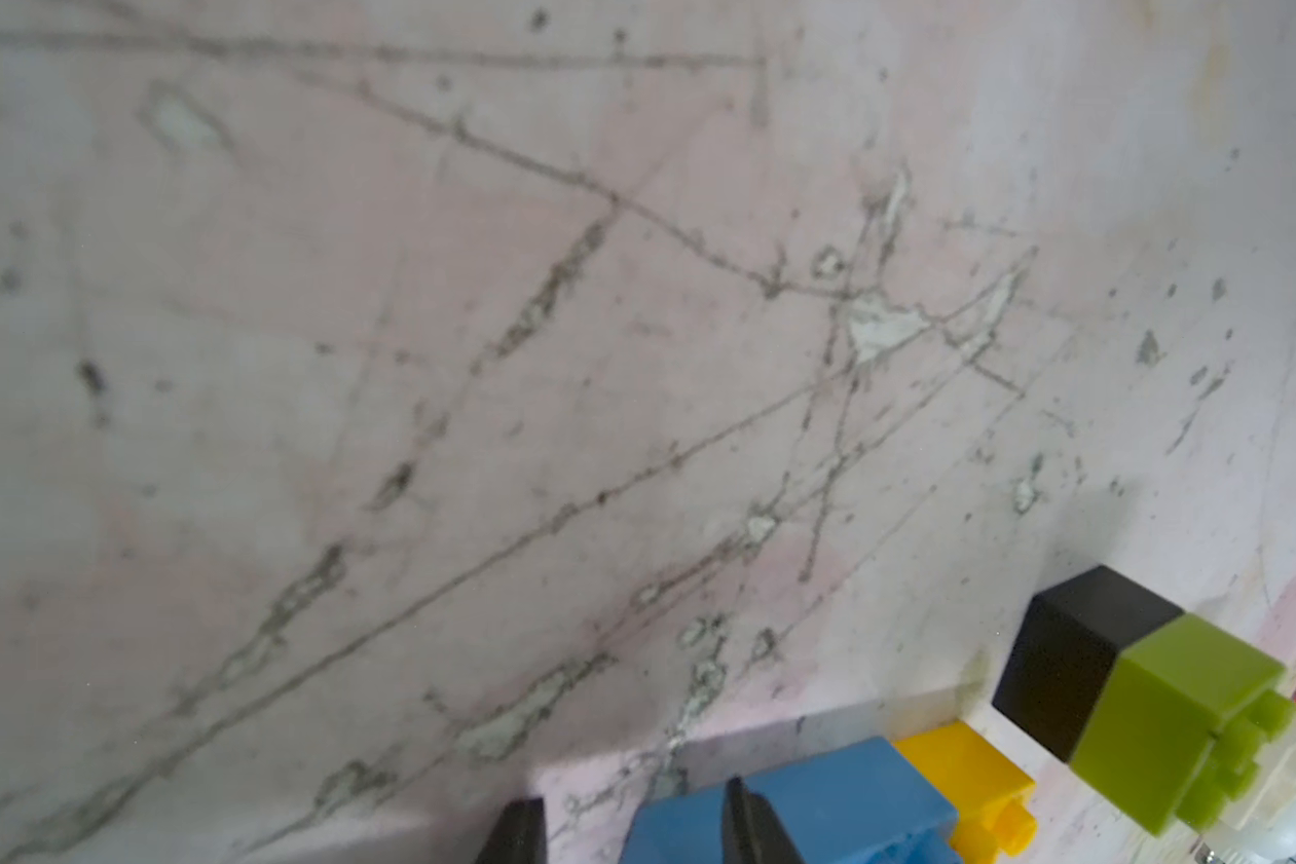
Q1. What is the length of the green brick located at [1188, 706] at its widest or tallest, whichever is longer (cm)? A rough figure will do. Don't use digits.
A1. Four centimetres

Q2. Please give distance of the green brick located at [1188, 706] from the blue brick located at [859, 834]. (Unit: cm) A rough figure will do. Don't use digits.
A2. Seven centimetres

